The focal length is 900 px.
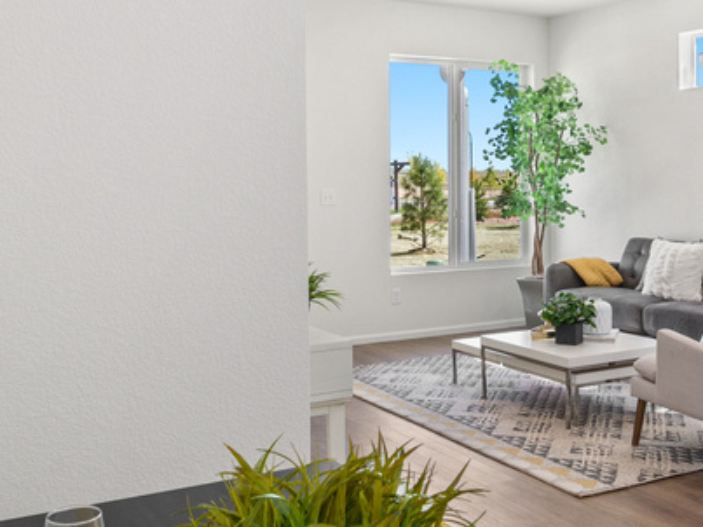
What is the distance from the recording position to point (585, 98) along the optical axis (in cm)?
730

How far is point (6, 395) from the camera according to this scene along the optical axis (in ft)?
6.90

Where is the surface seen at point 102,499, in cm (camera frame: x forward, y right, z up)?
(224, -59, -55)

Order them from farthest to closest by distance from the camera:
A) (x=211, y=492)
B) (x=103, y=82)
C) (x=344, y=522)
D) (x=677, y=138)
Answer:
(x=677, y=138)
(x=103, y=82)
(x=211, y=492)
(x=344, y=522)

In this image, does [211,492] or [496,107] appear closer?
[211,492]

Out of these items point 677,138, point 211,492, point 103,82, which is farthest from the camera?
point 677,138

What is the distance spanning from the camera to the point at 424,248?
24.5 ft

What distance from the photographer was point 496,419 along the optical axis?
4.91 metres

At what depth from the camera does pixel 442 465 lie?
4.17 metres

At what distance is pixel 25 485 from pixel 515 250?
241 inches

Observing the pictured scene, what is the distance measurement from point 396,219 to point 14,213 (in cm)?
535

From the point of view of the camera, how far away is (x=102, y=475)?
2218 millimetres

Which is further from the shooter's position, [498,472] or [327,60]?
[327,60]

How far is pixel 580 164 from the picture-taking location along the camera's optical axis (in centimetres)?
711

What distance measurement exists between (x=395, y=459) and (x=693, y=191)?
19.6 feet

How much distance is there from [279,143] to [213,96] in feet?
0.69

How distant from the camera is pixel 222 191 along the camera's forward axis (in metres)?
2.28

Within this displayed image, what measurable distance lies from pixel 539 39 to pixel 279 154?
591 centimetres

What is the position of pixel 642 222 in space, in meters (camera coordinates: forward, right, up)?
(6.86, 2.27, 0.33)

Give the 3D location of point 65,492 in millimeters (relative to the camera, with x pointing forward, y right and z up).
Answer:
(2182, -654, -523)

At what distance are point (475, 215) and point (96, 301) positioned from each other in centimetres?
574

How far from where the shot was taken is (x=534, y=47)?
769 centimetres

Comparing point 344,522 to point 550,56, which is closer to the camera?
point 344,522
